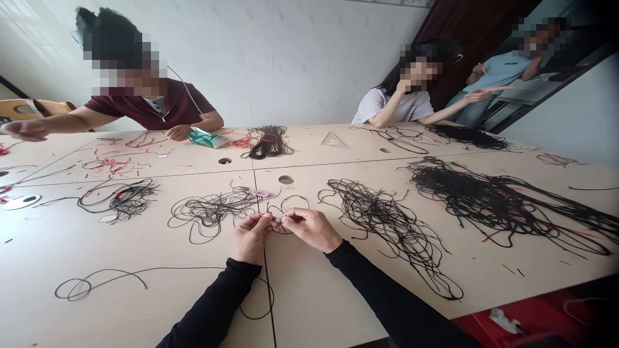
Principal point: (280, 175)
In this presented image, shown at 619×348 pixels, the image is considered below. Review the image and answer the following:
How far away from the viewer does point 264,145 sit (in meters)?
0.69

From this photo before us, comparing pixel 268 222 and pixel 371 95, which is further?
pixel 371 95

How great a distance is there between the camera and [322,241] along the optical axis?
0.26 metres

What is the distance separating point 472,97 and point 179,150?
1358 mm

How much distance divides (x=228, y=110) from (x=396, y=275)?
2112mm

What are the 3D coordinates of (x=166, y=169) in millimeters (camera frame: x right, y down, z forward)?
(-413, -27, 552)

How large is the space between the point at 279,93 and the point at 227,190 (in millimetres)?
1662

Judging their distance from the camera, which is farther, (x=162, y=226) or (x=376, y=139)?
(x=376, y=139)

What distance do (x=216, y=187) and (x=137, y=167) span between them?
0.35 metres

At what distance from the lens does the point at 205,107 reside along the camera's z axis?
2.763 ft

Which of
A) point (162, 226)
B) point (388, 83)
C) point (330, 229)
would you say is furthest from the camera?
point (388, 83)

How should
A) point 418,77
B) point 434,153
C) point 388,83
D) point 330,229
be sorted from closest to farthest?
point 330,229 < point 434,153 < point 418,77 < point 388,83

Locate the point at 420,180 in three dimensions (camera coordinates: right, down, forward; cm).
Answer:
(47.0, 2.7, 51.2)

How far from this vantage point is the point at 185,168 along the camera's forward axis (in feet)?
1.84

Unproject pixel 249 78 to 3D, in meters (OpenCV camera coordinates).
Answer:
(-0.310, -1.270, 1.523)

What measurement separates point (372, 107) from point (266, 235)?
43.25 inches

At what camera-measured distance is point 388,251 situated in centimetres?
32.1

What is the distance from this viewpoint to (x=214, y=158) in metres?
0.62

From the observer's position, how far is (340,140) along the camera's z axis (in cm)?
77.2

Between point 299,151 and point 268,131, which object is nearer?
point 299,151

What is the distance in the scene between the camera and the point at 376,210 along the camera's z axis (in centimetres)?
40.5

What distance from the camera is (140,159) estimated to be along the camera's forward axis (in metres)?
0.60

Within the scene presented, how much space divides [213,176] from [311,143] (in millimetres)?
481
